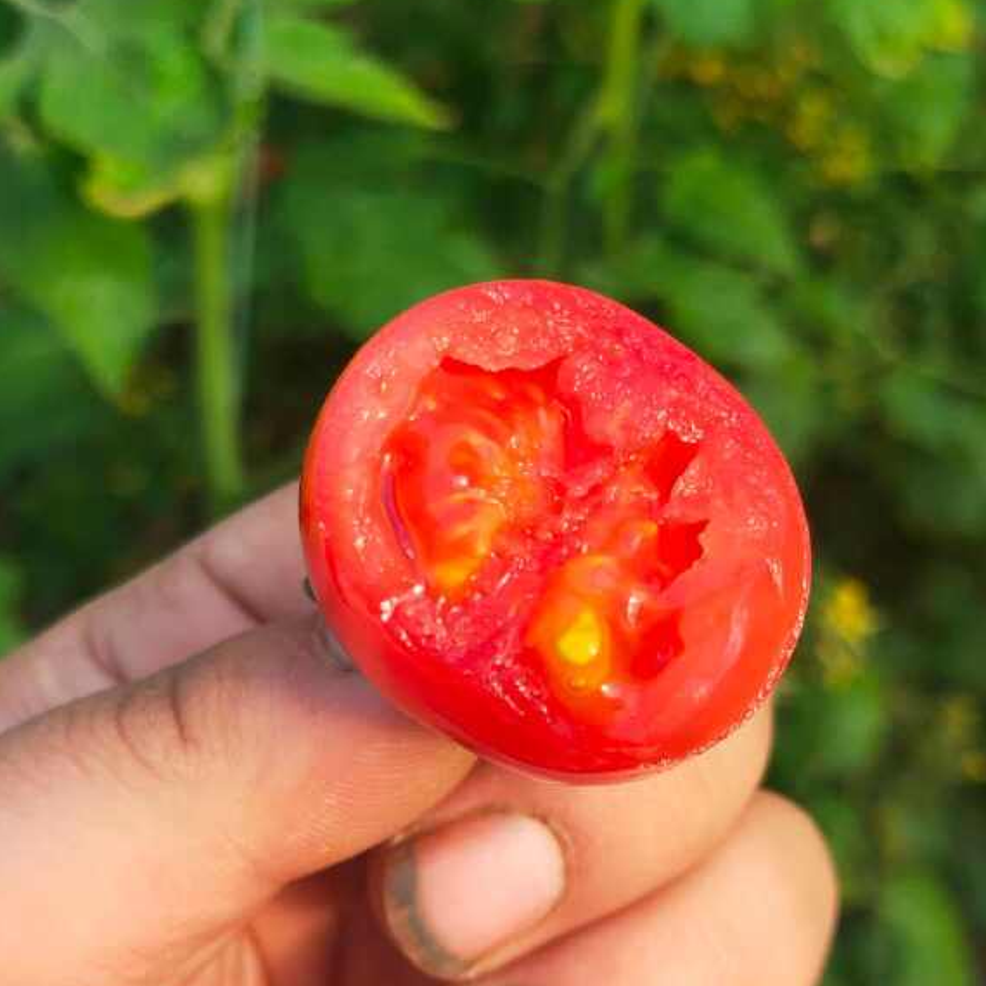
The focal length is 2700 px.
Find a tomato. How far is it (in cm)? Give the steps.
Pixel: (556, 530)
Edge pixels: (352, 364), (760, 699)
Size in pixels = sqrt((760 - 352)**2 + (699 - 364)**2) = 528 px
True size ~ 3.9 cm
Depth = focal length * true size / size in pixels = 2700 * 3.9 / 528 = 19.9 cm
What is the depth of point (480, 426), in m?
0.204
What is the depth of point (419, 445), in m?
0.200
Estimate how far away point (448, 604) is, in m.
0.197
